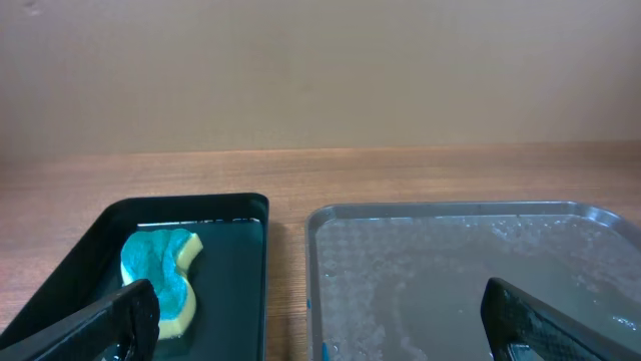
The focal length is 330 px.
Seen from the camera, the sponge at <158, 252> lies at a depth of 31.7 centimeters.
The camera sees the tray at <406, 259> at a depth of 36.0 centimeters.
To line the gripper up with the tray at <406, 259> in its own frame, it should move 9.4 centimeters right and 16.4 centimeters down.
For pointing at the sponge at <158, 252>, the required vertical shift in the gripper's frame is down.
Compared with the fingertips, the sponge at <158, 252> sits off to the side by 15.9 centimeters left.
